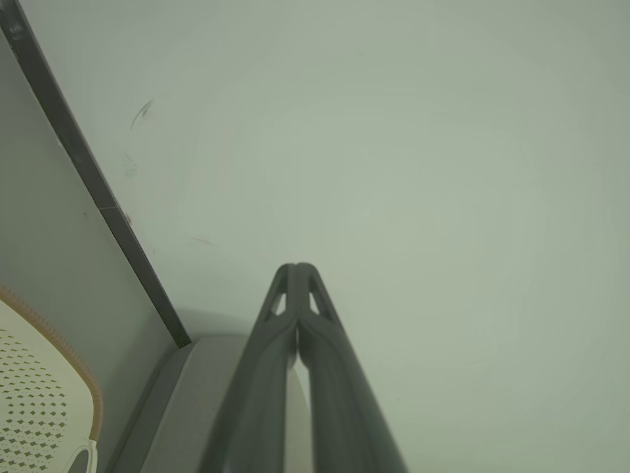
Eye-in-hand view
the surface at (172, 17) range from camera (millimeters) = 415
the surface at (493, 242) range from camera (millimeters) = 583
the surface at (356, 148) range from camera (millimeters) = 510
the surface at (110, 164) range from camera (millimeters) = 541
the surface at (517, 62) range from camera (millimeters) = 424
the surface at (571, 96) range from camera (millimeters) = 441
